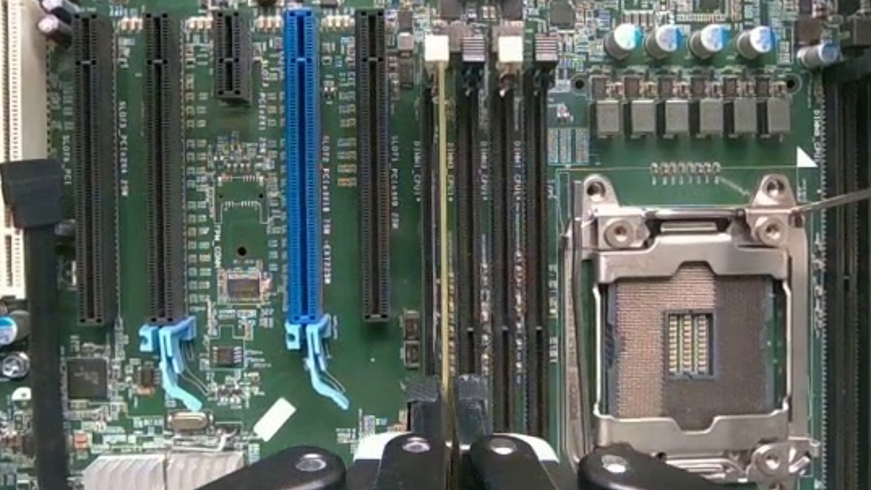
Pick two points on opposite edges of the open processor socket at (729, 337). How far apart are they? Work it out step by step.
Real size ≈ 6.7 cm
Opposite edges: (595, 340), (808, 336)
Apparent size = √((808 − 595)² + (340 − 336)²) = 213 px
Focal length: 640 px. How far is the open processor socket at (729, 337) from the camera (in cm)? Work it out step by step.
Depth = focal length × real size / apparent size = 640 × 6.7 / 213 = 20.1 cm
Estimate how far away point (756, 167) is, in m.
0.196
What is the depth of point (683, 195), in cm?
19.5
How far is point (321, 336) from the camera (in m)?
0.187
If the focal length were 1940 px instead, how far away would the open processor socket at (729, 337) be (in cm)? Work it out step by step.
Depth = focal length × real size / apparent size = 1940 × 6.7 / 213 = 61.0 cm
